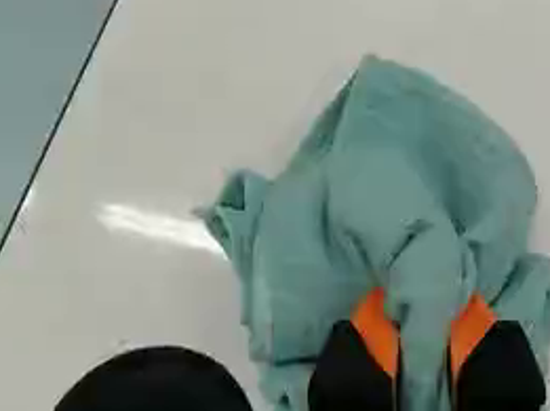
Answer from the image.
- Please report the distance between the lens and pixel (x=527, y=110). Measure in centimeters.
- 23cm.
- Compute the depth of pixel (x=521, y=15) in camera coordinates. Measure in centimeters.
- 25cm.
- What's the length of the vector from pixel (x=7, y=17) to pixel (x=125, y=197) in centimeters?
- 135cm.
- Measure pixel (x=116, y=363) to pixel (x=521, y=15), straight line. Measure in centimeters.
- 26cm.
- What is the depth value of pixel (x=184, y=45) in centimeters?
- 29cm.
- how much deeper in the frame is pixel (x=7, y=17) than pixel (x=116, y=363)
Measure in centimeters.
- 118cm.
- Could you estimate how far pixel (x=462, y=22) is from the camera in centimeters?
- 26cm.
